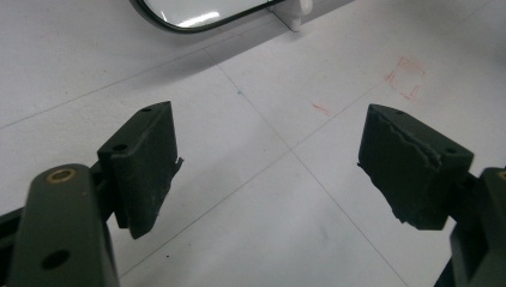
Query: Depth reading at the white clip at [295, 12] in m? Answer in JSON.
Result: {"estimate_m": 0.20}
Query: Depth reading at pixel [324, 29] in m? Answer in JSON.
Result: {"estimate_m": 0.22}
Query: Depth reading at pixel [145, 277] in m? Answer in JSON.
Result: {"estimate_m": 0.11}
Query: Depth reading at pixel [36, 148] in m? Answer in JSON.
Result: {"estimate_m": 0.13}
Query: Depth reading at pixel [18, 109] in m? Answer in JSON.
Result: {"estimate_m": 0.13}
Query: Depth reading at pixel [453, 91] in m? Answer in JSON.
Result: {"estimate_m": 0.23}
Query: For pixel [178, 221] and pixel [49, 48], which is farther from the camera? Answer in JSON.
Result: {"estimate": "pixel [49, 48]"}
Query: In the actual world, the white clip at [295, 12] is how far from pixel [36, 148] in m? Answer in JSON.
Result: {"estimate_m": 0.18}
